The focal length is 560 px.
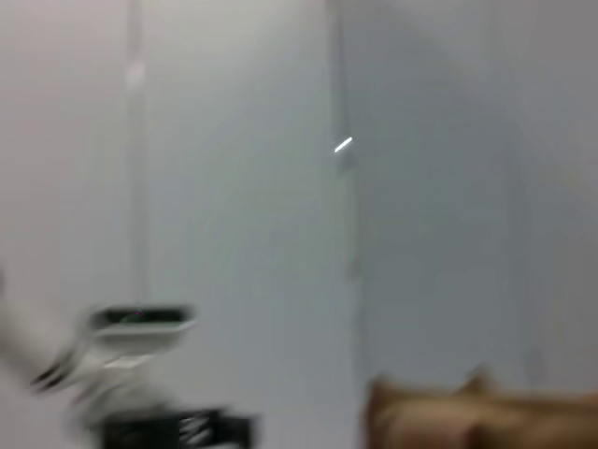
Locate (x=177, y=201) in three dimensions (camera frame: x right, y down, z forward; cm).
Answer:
(-20.9, -4.0, 93.0)

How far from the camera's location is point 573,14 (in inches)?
27.30

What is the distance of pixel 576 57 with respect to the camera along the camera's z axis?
27.28 inches

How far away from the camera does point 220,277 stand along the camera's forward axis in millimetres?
950

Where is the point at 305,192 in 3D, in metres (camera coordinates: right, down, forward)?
(-0.001, -0.062, 1.039)

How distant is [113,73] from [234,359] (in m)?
0.504

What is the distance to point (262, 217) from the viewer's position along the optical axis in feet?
3.264

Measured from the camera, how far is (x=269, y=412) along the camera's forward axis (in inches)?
37.99

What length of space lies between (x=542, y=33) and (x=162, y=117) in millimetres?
580

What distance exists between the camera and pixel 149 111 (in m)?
0.927

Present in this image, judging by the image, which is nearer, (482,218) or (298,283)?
(482,218)

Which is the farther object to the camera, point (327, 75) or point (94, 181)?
point (327, 75)

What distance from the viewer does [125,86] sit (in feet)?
2.998

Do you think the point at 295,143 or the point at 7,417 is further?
the point at 295,143

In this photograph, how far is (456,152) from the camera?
0.878 m

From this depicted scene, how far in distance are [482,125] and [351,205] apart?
32.2 centimetres

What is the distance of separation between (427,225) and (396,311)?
0.174 meters

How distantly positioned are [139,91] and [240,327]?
0.423 meters

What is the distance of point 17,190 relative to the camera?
82.7cm

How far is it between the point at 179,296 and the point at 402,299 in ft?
1.254

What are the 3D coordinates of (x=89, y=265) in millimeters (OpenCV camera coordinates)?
(-326, 59, 860)
